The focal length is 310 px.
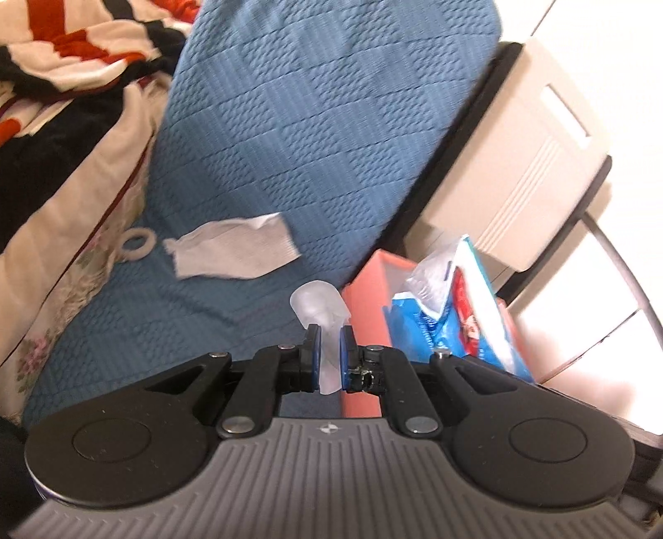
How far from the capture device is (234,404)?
64 millimetres

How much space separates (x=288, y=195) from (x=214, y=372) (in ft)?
1.281

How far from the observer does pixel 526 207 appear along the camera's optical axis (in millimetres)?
455

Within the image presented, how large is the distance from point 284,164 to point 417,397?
1.294 feet

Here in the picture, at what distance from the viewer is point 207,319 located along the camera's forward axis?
15.03 inches

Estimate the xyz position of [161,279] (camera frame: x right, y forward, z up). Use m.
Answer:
(-0.244, 0.387, -0.028)

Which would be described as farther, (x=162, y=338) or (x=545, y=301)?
(x=545, y=301)

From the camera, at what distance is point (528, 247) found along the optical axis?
1.678 feet

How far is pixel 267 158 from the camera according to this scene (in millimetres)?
407

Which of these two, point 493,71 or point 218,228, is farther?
point 218,228

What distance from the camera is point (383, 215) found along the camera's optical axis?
0.448 m

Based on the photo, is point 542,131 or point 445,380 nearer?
point 445,380

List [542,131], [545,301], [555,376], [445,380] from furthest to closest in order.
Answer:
[545,301], [555,376], [542,131], [445,380]

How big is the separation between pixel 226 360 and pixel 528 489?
85mm

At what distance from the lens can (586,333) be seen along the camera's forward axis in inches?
17.41

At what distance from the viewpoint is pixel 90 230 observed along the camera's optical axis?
272mm

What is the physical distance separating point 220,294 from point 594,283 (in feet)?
2.267

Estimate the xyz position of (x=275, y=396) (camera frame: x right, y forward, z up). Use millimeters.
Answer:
(-15, 71, -34)

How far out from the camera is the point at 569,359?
457mm

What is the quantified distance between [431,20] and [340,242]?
356 mm

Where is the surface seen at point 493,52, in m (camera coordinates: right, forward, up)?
(0.213, 0.302, 0.277)

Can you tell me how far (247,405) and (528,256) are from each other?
613 millimetres

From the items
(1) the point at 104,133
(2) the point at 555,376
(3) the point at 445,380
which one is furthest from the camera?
(2) the point at 555,376
